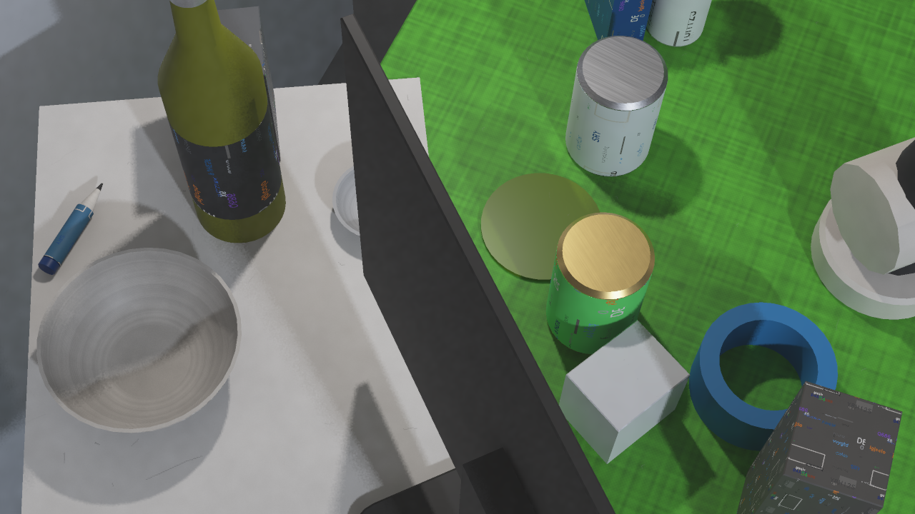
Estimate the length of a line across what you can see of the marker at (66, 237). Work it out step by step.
Actual size ≈ 9.2 cm
Endpoints: (44, 271), (102, 183)
Apparent size = √((102 - 44)² + (271 - 183)²) = 105 px
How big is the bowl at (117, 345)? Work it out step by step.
Actual size ≈ 15.5 cm
Endpoints: (38, 365), (240, 315)
Apparent size = √((240 - 38)² + (365 - 315)²) = 208 px
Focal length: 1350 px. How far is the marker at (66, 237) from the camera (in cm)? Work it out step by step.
Distance from the camera = focal length × actual size / apparent size = 1350 × 9.2 / 105 = 118.3 cm
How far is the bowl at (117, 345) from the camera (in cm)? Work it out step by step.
Distance from the camera = focal length × actual size / apparent size = 1350 × 15.5 / 208 = 100.6 cm
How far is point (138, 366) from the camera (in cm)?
107.3
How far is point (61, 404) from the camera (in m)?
1.008
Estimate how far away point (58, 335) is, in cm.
105.3
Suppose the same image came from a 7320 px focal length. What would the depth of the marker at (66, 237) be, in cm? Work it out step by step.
Distance from the camera = focal length × actual size / apparent size = 7320 × 9.2 / 105 = 641.4 cm
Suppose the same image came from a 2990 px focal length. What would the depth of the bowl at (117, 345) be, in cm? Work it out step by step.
Distance from the camera = focal length × actual size / apparent size = 2990 × 15.5 / 208 = 222.8 cm
